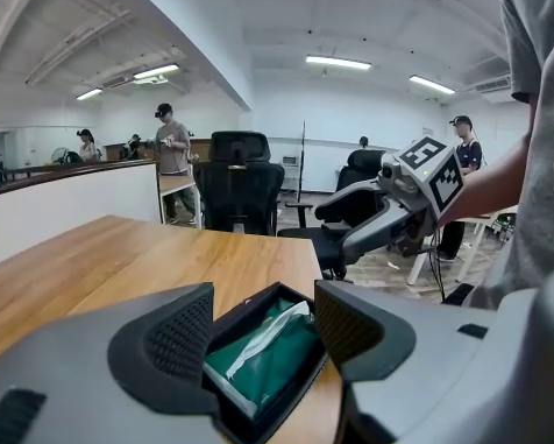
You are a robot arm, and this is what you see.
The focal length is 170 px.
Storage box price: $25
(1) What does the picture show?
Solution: A gripper's two jaws are positioned over a black box holding a green item with a white strip, on a wooden table in a large room.
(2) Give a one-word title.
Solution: Workspace
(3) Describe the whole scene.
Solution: A wooden table stands in a bright, white-walled room with office chairs and ceiling lights. Several people stand in the background, some wearing headgear. On the right, a person's arm is next to a second gripper with black-and-white square markers.
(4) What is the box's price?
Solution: $25
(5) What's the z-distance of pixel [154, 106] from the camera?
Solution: 3.68 m
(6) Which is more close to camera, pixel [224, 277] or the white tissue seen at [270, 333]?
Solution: The white tissue seen at [270, 333]
